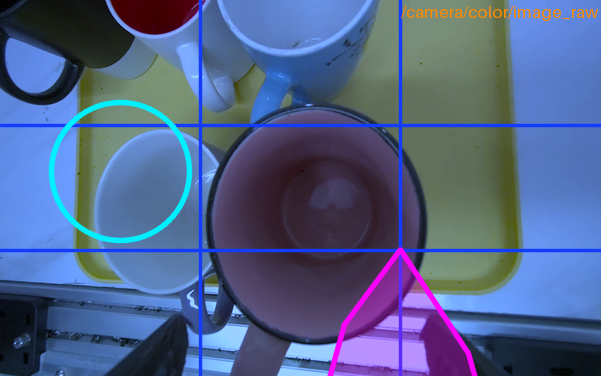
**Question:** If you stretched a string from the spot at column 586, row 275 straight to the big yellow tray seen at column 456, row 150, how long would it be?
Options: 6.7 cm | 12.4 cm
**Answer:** 12.4 cm

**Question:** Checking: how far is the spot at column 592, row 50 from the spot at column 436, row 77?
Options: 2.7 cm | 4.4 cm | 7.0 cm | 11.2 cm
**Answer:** 11.2 cm

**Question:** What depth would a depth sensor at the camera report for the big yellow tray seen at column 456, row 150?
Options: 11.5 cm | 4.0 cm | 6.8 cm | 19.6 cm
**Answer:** 19.6 cm

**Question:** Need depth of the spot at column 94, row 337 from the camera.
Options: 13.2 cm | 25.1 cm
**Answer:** 25.1 cm

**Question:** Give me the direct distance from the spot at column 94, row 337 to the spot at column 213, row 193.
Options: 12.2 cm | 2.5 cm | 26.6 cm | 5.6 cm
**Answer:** 26.6 cm

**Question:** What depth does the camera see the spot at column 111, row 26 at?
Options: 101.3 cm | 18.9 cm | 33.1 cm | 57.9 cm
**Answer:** 18.9 cm

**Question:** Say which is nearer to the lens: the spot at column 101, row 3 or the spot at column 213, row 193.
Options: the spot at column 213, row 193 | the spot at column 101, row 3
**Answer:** the spot at column 213, row 193

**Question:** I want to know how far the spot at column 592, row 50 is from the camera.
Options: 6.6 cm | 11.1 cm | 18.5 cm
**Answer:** 18.5 cm

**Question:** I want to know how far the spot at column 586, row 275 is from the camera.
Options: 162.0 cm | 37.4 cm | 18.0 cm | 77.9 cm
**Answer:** 18.0 cm

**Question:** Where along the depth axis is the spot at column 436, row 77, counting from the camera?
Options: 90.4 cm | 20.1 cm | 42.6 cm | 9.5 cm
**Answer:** 20.1 cm

